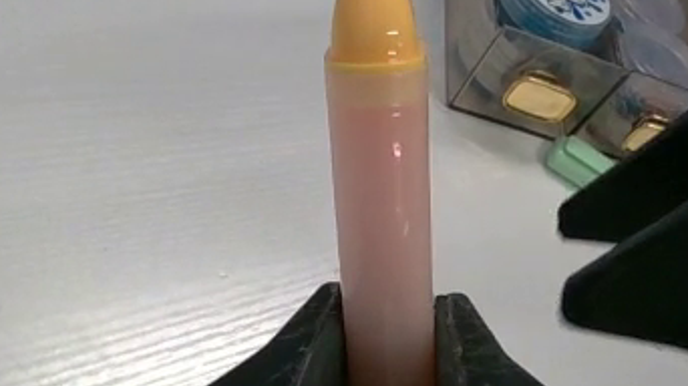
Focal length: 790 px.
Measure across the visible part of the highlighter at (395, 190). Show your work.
Real span: about 1.4 cm
Edges: (335, 192), (430, 189)
Span in the image = sqrt((430 - 335)^2 + (192 - 189)^2) = 95 px
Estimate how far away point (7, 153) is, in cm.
31.7
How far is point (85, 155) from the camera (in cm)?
33.2
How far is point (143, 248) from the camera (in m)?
0.322
